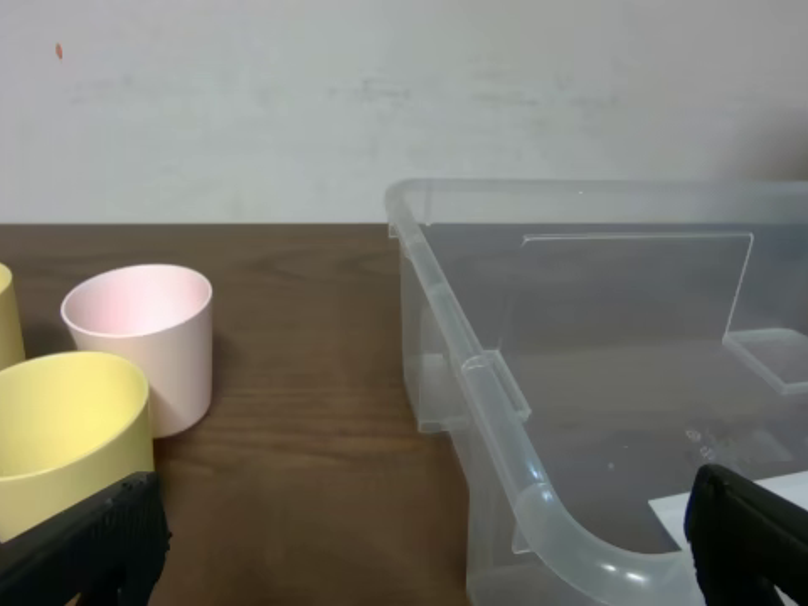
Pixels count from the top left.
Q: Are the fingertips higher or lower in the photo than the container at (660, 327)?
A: Lower.
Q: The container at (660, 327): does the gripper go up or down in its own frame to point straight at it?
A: down
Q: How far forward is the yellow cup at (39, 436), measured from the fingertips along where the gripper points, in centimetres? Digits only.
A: 13.4
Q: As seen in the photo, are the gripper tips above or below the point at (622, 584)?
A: Above.
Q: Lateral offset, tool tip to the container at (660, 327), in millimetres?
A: right by 195
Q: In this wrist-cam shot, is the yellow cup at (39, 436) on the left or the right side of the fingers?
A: left
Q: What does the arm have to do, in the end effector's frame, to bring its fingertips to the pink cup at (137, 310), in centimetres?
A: left by 17.2 / down by 7.9 / forward by 22.9
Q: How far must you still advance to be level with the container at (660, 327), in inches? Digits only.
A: 12.3
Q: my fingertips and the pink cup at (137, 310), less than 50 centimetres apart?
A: Yes.
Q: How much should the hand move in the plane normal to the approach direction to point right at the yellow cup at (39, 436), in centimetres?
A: left by 18.1 / down by 9.9
